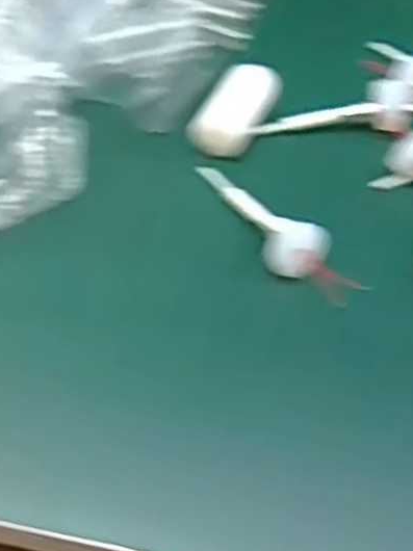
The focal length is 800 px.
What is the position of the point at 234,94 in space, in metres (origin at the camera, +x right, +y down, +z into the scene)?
(0.011, -0.078, 0.365)

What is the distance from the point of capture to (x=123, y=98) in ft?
1.17

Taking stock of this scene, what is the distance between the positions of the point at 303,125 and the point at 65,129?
109 millimetres

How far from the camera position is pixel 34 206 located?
315 millimetres

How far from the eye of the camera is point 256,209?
12.93 inches

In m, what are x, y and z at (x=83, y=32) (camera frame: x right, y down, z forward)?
(-0.048, -0.093, 0.321)

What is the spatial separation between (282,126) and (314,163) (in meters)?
0.02

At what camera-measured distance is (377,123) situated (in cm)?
37.5

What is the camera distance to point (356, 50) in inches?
16.82

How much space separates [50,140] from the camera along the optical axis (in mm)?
326

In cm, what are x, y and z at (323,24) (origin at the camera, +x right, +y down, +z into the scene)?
(5.8, -12.5, 43.3)

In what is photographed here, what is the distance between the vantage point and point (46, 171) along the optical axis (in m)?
0.32

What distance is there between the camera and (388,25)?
1.448ft

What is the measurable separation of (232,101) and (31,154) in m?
0.09

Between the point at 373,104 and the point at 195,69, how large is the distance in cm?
8.1

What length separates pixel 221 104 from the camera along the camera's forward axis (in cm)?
36.2
